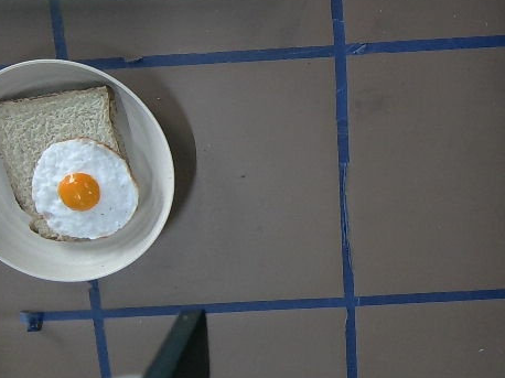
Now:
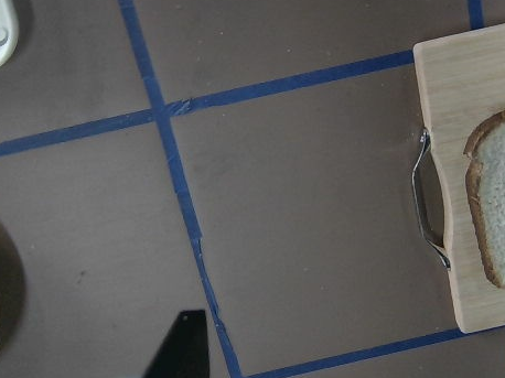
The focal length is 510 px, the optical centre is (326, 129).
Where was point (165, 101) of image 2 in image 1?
[346, 42]
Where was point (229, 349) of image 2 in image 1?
[349, 269]
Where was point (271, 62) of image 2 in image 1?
[438, 23]
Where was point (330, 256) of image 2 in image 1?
[452, 199]
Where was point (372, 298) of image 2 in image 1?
[480, 244]
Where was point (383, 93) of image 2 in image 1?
out of view
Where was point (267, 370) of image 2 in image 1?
[376, 295]
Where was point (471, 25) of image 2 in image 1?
out of view
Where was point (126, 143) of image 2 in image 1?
[306, 71]
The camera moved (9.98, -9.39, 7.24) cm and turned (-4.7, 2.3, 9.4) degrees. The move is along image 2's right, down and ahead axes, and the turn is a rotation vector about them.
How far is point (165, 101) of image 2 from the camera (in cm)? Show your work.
Match in image 1: (346, 42)
Lens distortion: small
Without the rotation = (346, 42) rotated by (4.7, -2.3, -9.4) degrees = (308, -2)
Parallax in x = 308 - 165 = 143 px
Pixels from centre = 308 - 326 = -18 px
Depth = (focal length · move right - pixels from centre · move ahead) / parallax = (510 · 9.98 - (-18) · 7.24) / 143 = (5089.8 - (-130.32)) / 143 = 5220.12 / 143 = 36.5 cm
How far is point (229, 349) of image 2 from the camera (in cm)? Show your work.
Match in image 1: (349, 269)
Lens distortion: small
Without the rotation = (349, 269) rotated by (4.7, -2.3, -9.4) degrees = (347, 221)
Parallax in y = 221 - 349 = -128 px
Pixels from centre = 221 - 129 = 92 px
Depth = (focal length · move down - pixels from centre · move ahead) / parallax = (510 · (-9.39) - 92 · 7.24) / (-128) = (-4788.9 - 666.08) / (-128) = -5454.98 / (-128) = 42.6 cm
